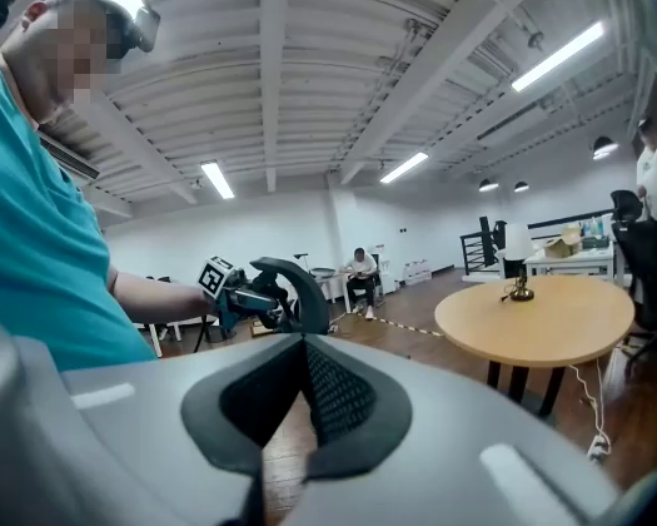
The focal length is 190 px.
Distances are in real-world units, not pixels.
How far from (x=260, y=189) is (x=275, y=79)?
2456mm

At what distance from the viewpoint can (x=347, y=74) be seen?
1.690 meters

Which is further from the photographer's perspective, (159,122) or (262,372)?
(159,122)

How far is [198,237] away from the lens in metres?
3.314

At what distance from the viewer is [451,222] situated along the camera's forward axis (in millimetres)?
4649

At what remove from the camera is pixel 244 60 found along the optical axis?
46.52 inches

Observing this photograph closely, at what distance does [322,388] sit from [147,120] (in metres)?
3.210

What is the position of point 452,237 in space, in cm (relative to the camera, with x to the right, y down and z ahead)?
(328.5, -59.2, 464.6)

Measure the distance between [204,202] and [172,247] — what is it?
1180 mm

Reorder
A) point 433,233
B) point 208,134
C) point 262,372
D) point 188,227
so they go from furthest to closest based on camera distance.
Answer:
point 433,233 → point 188,227 → point 208,134 → point 262,372

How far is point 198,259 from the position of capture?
3.316 m

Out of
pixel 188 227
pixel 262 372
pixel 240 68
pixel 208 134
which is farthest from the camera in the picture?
pixel 188 227

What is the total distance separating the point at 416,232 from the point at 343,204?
6.276 feet

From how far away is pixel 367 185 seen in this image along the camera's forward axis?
4.188 m

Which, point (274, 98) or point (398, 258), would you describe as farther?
point (398, 258)

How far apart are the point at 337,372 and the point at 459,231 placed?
5.901 metres

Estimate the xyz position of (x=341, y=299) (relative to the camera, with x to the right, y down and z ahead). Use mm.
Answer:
(259, 756, 3927)

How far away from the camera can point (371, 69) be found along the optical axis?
1.652m

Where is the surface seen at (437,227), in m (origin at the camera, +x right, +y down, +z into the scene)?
(2.801, -0.841, 4.561)

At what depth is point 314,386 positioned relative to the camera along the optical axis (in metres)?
0.102

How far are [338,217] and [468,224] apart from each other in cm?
382.6

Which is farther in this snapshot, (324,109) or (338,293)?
(338,293)

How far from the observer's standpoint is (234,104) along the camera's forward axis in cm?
170.3
